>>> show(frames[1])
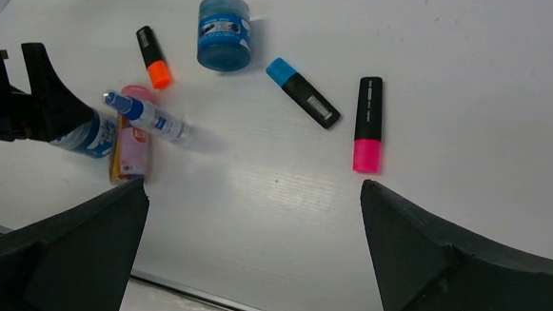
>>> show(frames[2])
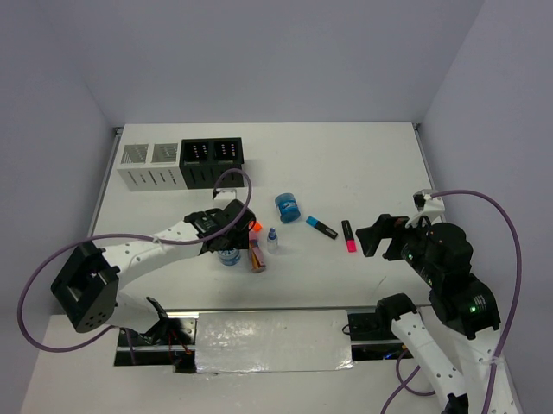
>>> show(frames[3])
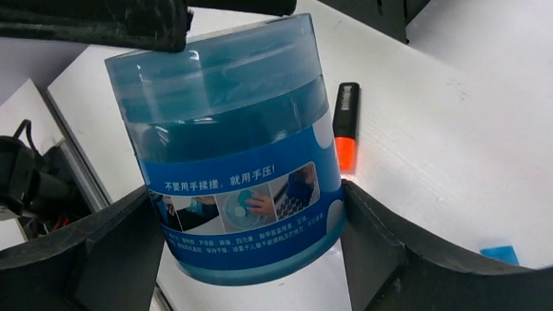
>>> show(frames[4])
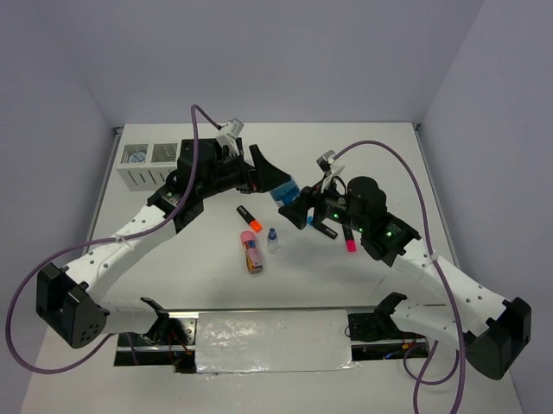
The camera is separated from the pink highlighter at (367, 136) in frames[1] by 38 centimetres.
